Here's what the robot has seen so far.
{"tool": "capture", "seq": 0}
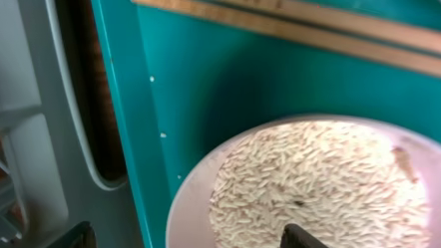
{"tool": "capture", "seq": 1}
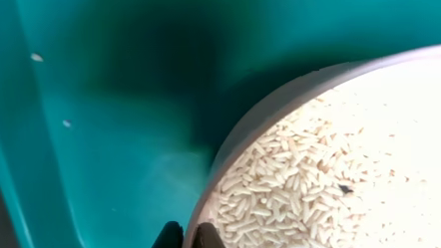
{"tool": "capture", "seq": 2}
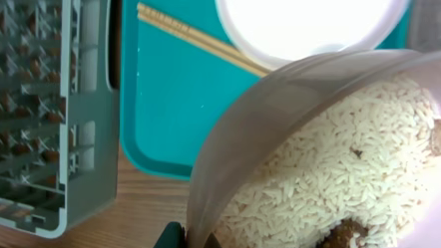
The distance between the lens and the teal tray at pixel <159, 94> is 15.7 in.
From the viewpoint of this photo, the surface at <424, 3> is 12.9 in away.
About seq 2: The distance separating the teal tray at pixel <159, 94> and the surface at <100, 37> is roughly 3.8 in.
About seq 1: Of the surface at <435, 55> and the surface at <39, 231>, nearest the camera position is the surface at <435, 55>.
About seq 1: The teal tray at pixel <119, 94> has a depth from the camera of 4.2 in.
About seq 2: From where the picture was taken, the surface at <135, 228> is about 17.4 in away.
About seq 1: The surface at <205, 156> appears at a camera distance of 4.6 in.
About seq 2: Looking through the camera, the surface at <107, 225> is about 17.7 in away.
